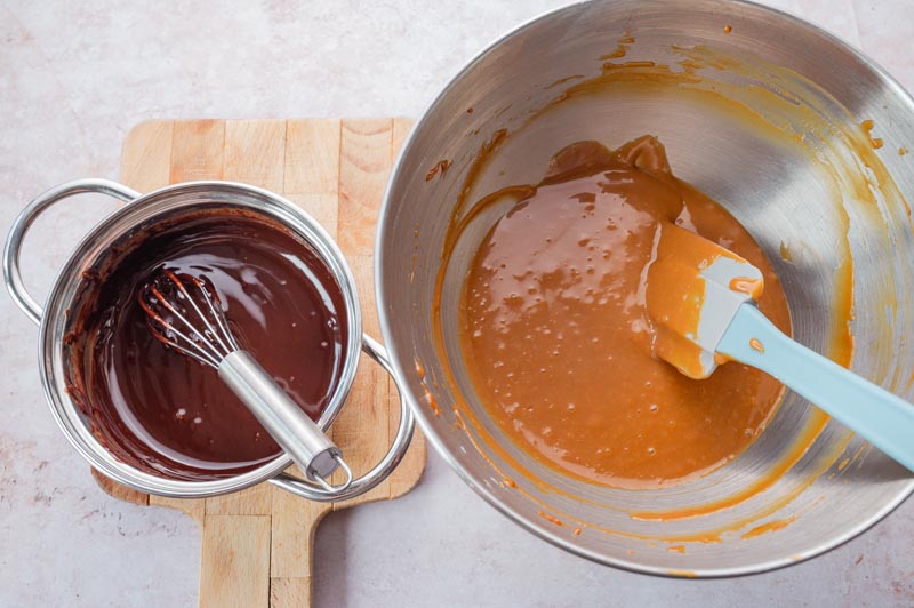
Query: What's the range from the camera to the surface at [584, 497]? Measure in metres.
Result: 0.498 m.
Query: Does the dulce de leche caramel @ [601, 326] fall at a range of less than 0.3 m from the camera? (yes/no)
Result: No.
Query: Let me know whether the whisk @ [235, 368] is farther from the camera than 0.2 m. (yes/no)
Result: Yes.
